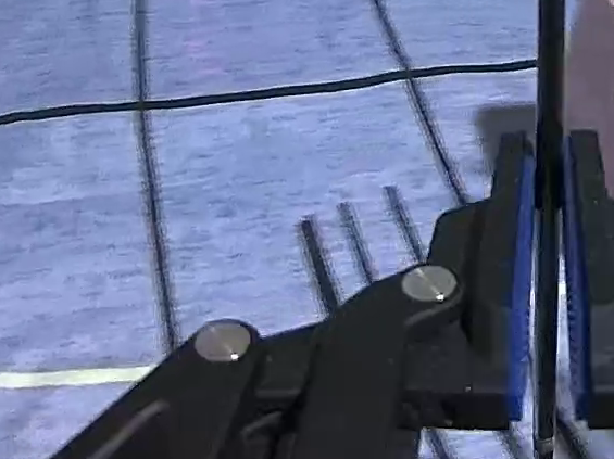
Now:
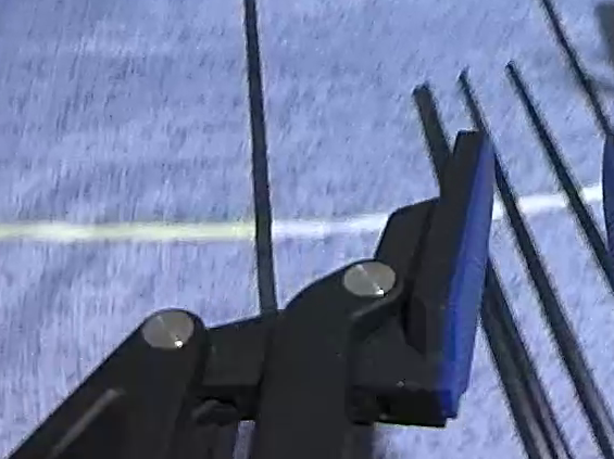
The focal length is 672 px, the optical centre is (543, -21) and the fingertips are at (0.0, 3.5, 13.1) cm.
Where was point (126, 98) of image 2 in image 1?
[47, 248]
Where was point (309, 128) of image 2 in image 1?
[207, 270]
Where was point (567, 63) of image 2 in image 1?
[445, 181]
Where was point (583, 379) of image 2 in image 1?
out of view
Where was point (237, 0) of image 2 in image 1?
[134, 139]
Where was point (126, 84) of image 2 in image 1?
[45, 234]
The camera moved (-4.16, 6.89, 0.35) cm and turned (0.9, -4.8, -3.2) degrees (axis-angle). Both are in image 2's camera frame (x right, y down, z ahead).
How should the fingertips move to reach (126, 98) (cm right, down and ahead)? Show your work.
In image 1: (47, 248)
Lens distortion: too large to triangulate
Estimated depth ≈ 25.3 cm
Right of the camera ≈ -18.5 cm
Down from the camera ≈ 5.3 cm
From the fingertips = (right, down, depth) - fingertips = (-18.5, 5.3, 25.3) - (0.0, 3.5, 13.1) = (-18.5, 1.8, 12.2) cm
Between the fingers? no
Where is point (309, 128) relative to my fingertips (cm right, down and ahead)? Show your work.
In image 1: (207, 270)
Lens distortion: too large to triangulate
Estimated depth ≈ 27.6 cm
Right of the camera ≈ -10.3 cm
Down from the camera ≈ 6.5 cm
From the fingertips = (right, down, depth) - fingertips = (-10.3, 6.5, 27.6) - (0.0, 3.5, 13.1) = (-10.3, 3.0, 14.5) cm
Between the fingers? no
